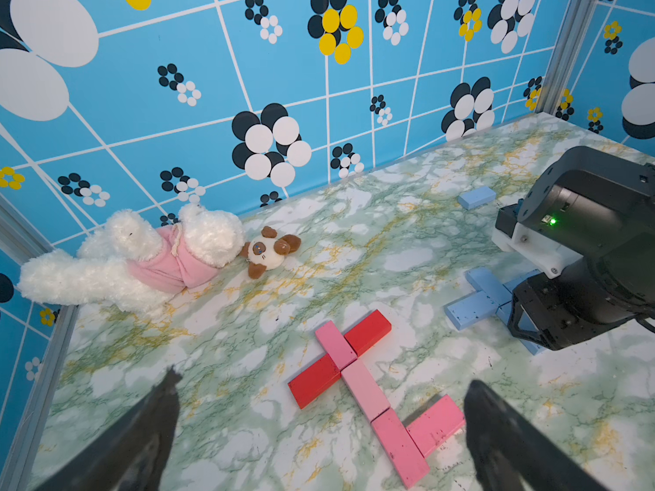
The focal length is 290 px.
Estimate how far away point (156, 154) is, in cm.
53.7
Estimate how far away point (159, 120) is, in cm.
50.8
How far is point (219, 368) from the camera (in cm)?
40.5
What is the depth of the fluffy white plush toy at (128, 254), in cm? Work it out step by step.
True span ~ 15.8 cm
Edge pixels: (109, 218), (160, 311)
Apparent span = sqrt((160 - 109)**2 + (311 - 218)**2) = 106 px
Distance = focal length * true span / apparent span = 290 * 15.8 / 106 = 43.2 cm
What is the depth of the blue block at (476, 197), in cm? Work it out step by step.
True span ~ 6.8 cm
Edge pixels: (460, 203), (494, 191)
Apparent span = sqrt((494 - 460)**2 + (203 - 191)**2) = 36 px
Distance = focal length * true span / apparent span = 290 * 6.8 / 36 = 54.8 cm
